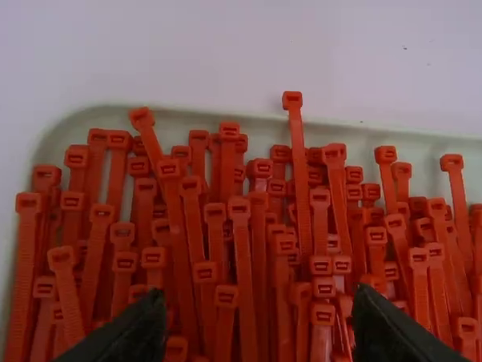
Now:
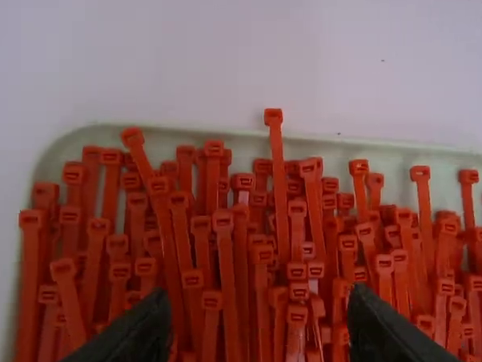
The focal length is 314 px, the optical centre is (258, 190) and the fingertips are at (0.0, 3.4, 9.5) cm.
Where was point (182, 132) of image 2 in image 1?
[196, 115]
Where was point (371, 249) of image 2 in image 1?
[403, 243]
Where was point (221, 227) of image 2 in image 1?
[237, 215]
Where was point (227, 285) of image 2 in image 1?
[244, 280]
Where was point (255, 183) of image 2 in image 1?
[272, 171]
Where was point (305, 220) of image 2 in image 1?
[328, 211]
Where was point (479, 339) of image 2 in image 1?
out of view
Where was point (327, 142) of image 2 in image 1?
[351, 128]
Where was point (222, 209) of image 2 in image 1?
[238, 196]
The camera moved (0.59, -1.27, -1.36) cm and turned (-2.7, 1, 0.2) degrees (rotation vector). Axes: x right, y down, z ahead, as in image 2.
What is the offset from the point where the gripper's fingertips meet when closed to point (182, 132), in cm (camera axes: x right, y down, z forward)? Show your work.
Match in image 1: (196, 115)
Lens distortion: small
Without the rotation = (196, 115) rotated by (2.7, -1, -0.2) degrees = (189, 99)
Shift in y = 99 − 132 = -33 px
Pixels from centre = 99 − 190 = -91 px
Depth = (focal length × move down − pixels from centre × move ahead) / shift = (314 × (-1.27) − (-91) × (-1.36)) / (-33) = (-398.78 − 123.76) / (-33) = -522.54 / (-33) = 15.8 cm
Right of the camera = (x − centre x) × depth / focal length = (182 − 258) × 15.8 / 314 = -3.8 cm
Down from the camera = (y − centre y) × depth / focal length = (132 − 190) × 15.8 / 314 = -2.9 cm
From the fingertips = (right, down, depth) − fingertips = (-3.8, -2.9, 15.8) − (0.0, 3.4, 9.5) = (-3.8, -6.3, 6.3) cm
Between the fingers? no
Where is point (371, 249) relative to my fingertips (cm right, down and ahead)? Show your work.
Match in image 1: (403, 243)
Lens distortion: small
Without the rotation = (403, 243) rotated by (2.7, -1, -0.2) degrees = (396, 227)
Shift in x = 396 − 371 = 25 px
Pixels from centre = 396 − 258 = 138 px
Depth = (focal length × move right − pixels from centre × move ahead) / shift = (314 × 0.59 − 138 × (-1.36)) / 25 = (185.26 − (-187.68)) / 25 = 372.94 / 25 = 14.9 cm
Right of the camera = (x − centre x) × depth / focal length = (371 − 258) × 14.9 / 314 = 5.4 cm
Down from the camera = (y − centre y) × depth / focal length = (249 − 190) × 14.9 / 314 = 2.8 cm
From the fingertips = (right, down, depth) − fingertips = (5.4, 2.8, 14.9) − (0.0, 3.4, 9.5) = (5.4, -0.6, 5.4) cm
Between the fingers? no
